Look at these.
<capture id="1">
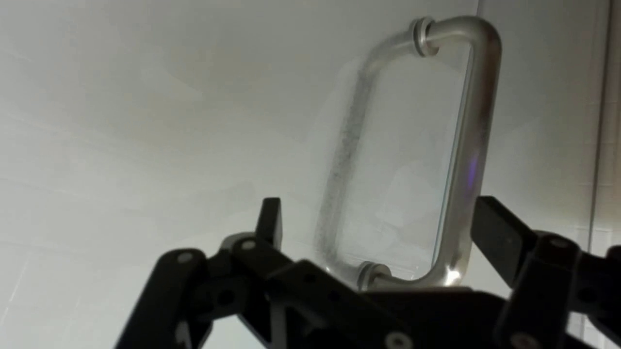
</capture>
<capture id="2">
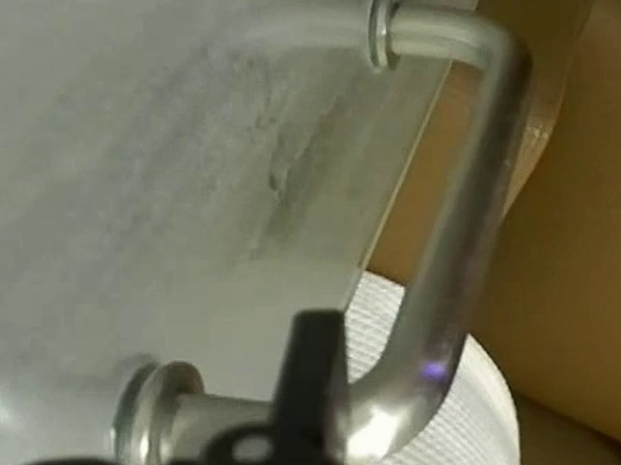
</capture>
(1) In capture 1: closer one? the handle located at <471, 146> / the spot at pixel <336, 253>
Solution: The handle located at <471, 146>.
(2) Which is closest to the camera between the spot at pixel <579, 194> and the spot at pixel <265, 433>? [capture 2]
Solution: The spot at pixel <265, 433>.
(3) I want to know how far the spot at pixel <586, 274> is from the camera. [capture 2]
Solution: 102.6cm.
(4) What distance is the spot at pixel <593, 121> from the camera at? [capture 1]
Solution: 82.4cm.
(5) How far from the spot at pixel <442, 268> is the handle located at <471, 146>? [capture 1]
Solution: 8.2cm.
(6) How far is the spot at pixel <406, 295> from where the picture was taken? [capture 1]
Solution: 9.4cm.
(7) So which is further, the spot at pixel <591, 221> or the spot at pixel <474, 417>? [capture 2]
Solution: The spot at pixel <591, 221>.
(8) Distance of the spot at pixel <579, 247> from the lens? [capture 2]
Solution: 101.2cm.
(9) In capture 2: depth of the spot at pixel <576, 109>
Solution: 93.1cm.
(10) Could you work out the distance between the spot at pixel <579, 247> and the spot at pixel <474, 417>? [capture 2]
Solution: 31.6cm.
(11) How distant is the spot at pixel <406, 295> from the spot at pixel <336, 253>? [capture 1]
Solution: 19.8cm.
